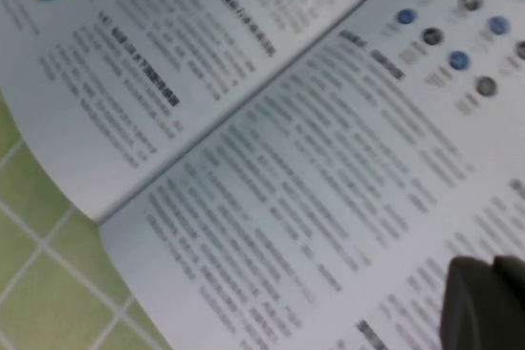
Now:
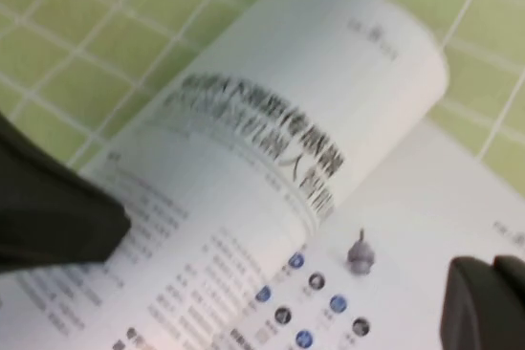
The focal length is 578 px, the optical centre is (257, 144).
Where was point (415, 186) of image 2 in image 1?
out of view
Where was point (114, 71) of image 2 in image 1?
out of view
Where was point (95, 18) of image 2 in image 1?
out of view
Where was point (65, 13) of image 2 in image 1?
out of view
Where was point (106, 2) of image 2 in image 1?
out of view
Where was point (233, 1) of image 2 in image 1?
out of view
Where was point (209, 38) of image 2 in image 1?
out of view
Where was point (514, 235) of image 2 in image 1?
out of view
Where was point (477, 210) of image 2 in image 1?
out of view
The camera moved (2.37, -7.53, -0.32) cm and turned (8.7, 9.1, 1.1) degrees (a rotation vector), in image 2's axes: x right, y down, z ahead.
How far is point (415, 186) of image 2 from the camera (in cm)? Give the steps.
Match in image 1: out of view, so can't triangulate
Estimated depth ~ 30.6 cm
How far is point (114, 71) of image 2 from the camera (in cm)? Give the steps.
Match in image 1: out of view, so can't triangulate
Estimated depth ~ 35.2 cm
